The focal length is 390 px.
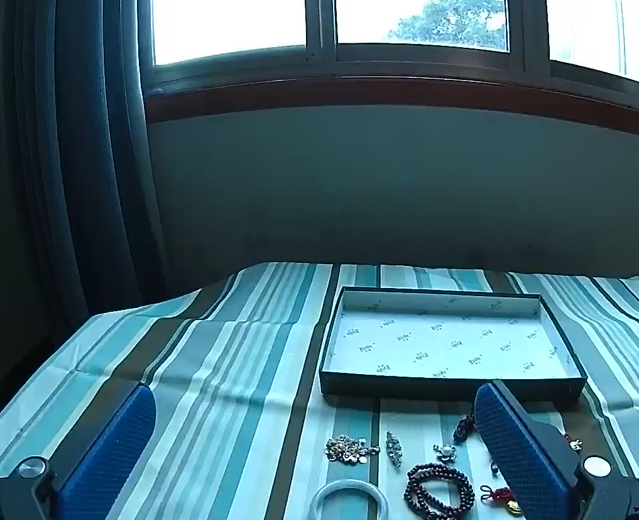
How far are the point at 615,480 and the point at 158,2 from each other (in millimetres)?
1319

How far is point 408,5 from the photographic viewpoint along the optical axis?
892mm

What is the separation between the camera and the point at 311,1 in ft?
2.798

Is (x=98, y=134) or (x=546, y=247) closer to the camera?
(x=98, y=134)

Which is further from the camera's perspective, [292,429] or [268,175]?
[268,175]

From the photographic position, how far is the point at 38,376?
44.2cm

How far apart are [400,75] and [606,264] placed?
81.2cm

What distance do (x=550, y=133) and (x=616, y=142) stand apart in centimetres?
22.8

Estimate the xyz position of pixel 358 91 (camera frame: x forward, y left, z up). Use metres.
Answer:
(0.862, -0.094, 0.405)

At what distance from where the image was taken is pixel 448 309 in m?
0.587

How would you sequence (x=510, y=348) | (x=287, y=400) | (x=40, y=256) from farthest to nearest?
(x=40, y=256)
(x=510, y=348)
(x=287, y=400)

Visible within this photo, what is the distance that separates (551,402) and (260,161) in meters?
0.839

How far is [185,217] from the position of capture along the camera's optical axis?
1.056 metres

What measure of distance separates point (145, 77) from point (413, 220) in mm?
883

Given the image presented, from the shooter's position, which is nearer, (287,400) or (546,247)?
(287,400)

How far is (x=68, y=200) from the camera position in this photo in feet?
2.545

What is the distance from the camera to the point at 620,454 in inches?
11.33

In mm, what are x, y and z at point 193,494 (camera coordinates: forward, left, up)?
(303, 120, -221)

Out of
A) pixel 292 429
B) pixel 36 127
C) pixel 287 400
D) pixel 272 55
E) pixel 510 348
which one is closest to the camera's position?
pixel 292 429

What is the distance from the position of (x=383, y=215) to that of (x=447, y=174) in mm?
197

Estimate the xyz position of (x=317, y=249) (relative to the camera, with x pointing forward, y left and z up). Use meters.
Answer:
(1.042, 0.005, 0.029)

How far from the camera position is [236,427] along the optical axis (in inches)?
15.34

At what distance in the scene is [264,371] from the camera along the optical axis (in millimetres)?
481
